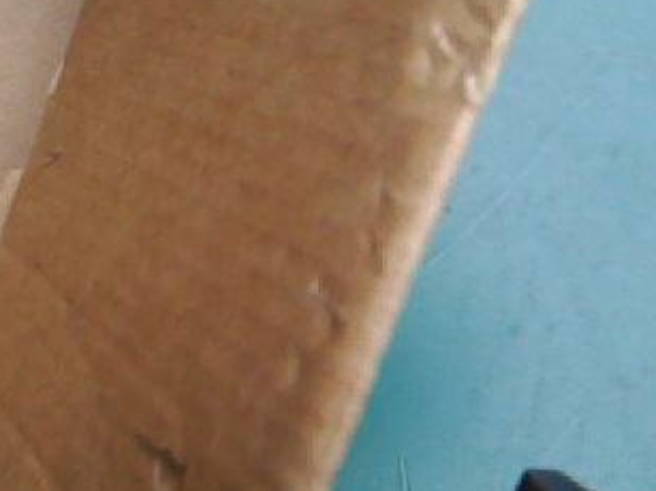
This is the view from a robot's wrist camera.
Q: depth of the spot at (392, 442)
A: Approx. 21.5 centimetres
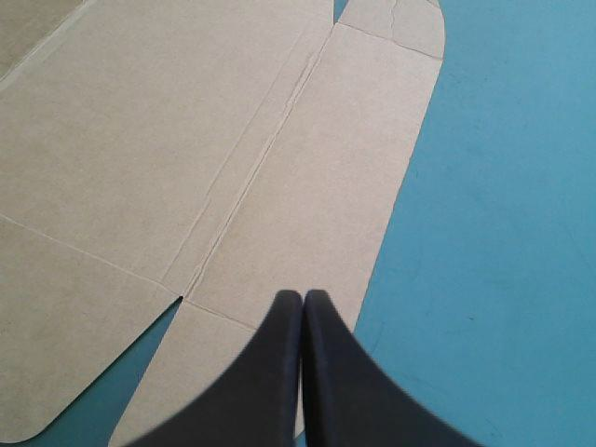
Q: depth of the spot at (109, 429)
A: Approx. 23.3 centimetres
